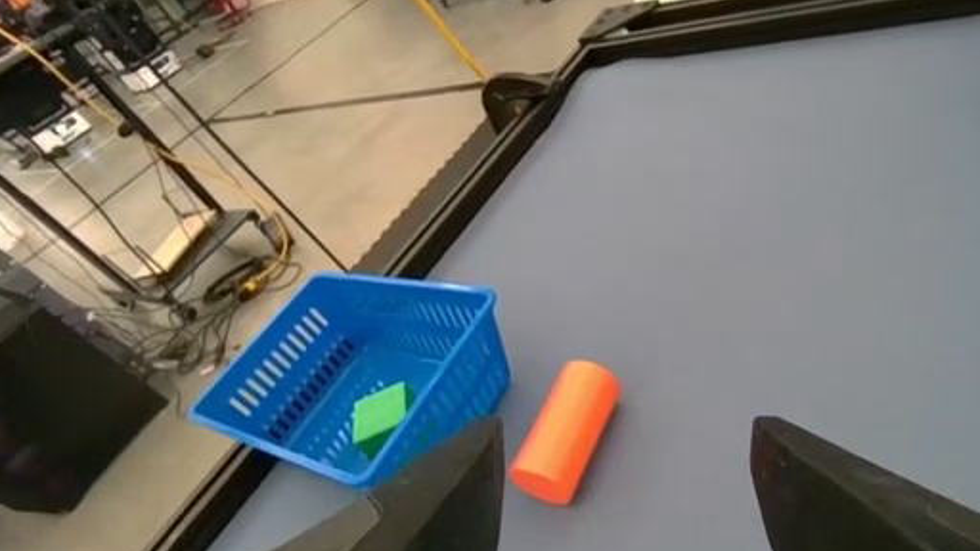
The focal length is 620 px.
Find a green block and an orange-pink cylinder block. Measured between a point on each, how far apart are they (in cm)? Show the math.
Green block: at (379, 410), depth ~ 31.9 cm
Orange-pink cylinder block: at (565, 433), depth ~ 27.2 cm
Gap across the image ~ 9.6 cm
Depth gap = 31.9 - 27.2 = 4.7 cm
Straight-line distance = sqrt(gap across the image**2 + depth gap**2) = sqrt(9.6**2 + 4.7**2) = 10.7 cm
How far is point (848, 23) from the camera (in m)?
0.46
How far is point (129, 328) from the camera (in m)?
2.61
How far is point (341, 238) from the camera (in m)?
2.49
